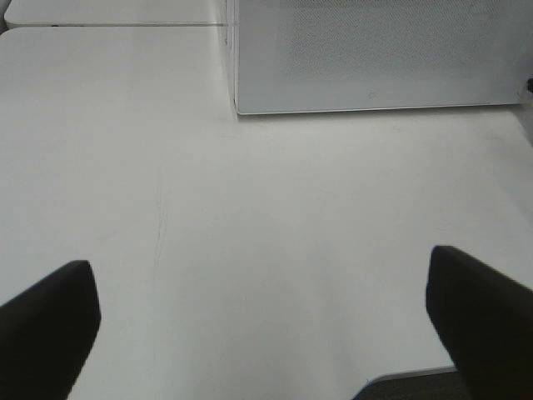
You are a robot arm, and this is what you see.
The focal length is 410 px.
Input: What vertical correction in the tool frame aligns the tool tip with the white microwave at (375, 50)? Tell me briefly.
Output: Go 45 mm up.
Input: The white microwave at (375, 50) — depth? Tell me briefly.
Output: 468 mm from the camera.
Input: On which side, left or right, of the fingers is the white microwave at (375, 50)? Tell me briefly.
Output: I'd say right.
